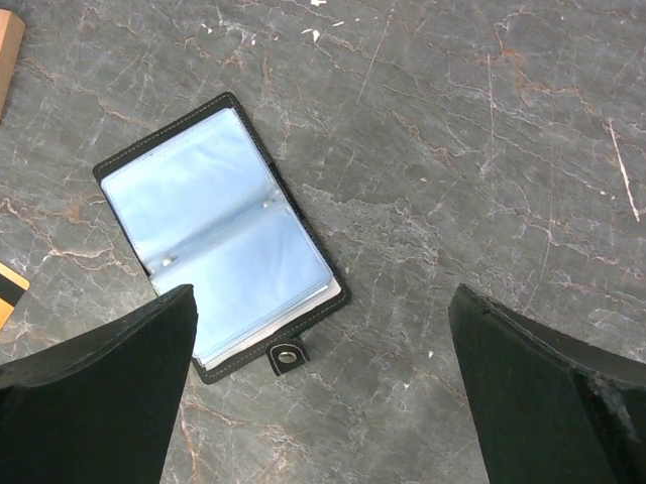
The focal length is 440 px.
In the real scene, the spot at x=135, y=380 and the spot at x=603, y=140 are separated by 0.304m, point to point.
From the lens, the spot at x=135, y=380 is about 0.101m away.
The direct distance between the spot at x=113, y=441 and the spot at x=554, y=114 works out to 0.301m.
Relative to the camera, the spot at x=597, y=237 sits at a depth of 0.272m.
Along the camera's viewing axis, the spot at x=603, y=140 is 0.280m out.
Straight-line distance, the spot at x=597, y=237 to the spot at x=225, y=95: 0.255m.
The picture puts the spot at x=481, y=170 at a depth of 0.279m.
